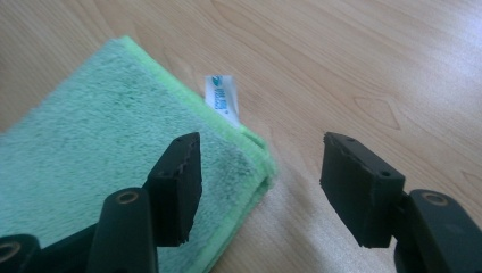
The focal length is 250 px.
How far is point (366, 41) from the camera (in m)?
0.171
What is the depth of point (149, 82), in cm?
15.1
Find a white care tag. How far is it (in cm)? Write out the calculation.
Location: (222, 92)
Endpoints: (206, 102), (237, 100)
Size in pixels = √((237 - 206)² + (102 - 100)²) = 31 px
Real size ≈ 1.9 cm
Depth = focal length · real size / size in pixels = 250 · 1.9 / 31 = 15.3 cm
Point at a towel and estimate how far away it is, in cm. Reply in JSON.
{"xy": [82, 149], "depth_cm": 13.7}
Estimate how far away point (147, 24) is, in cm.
17.7
